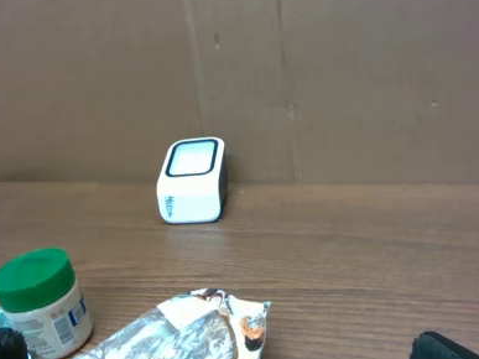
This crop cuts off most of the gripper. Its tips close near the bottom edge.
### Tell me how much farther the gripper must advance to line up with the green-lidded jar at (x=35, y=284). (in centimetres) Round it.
20cm

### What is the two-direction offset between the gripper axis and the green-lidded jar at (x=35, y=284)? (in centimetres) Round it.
15cm to the left / 13cm down

